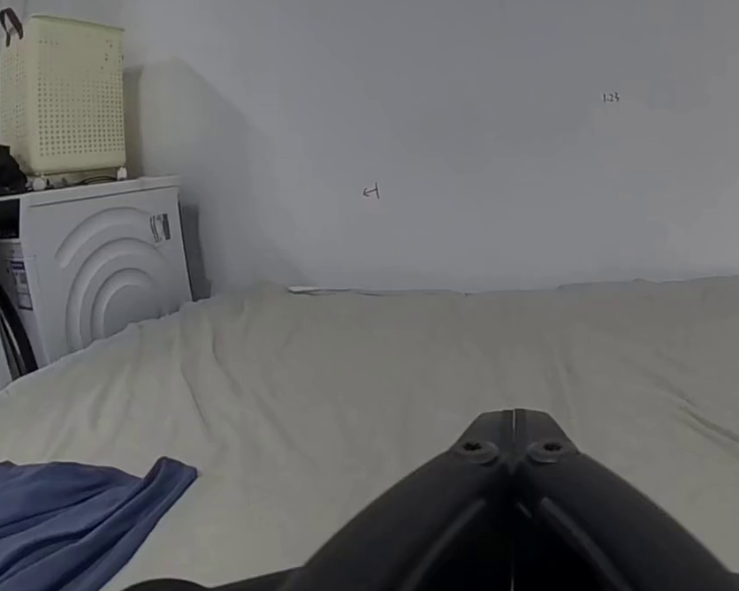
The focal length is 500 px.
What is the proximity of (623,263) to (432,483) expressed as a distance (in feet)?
3.99

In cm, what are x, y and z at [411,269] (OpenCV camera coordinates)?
(11.2, -6.9, 136.3)

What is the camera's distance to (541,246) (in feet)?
3.95

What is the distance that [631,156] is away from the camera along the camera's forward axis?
105.4cm

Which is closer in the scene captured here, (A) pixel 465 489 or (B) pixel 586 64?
(A) pixel 465 489

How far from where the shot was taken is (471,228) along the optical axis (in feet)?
4.15

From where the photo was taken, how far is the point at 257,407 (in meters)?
0.72

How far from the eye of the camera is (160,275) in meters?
1.42

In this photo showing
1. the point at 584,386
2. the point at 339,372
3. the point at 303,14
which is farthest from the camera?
the point at 303,14

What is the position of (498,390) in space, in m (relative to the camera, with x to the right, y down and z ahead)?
(0.173, 0.135, 0.683)

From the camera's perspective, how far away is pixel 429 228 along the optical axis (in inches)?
51.61

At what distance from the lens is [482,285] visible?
129.3 centimetres

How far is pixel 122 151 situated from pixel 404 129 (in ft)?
3.11

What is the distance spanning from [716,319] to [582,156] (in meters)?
0.54

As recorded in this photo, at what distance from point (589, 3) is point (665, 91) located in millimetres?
294

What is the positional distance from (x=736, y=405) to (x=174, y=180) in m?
1.49

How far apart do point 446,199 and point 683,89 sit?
2.185 ft

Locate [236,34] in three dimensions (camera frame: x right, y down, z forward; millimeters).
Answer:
(-451, -770, 1404)

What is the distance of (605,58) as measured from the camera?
101.3 cm

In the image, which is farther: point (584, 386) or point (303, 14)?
point (303, 14)

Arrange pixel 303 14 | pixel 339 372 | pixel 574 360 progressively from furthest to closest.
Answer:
1. pixel 303 14
2. pixel 339 372
3. pixel 574 360

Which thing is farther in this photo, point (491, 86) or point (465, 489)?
point (491, 86)

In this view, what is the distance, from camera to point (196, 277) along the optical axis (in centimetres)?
169.5
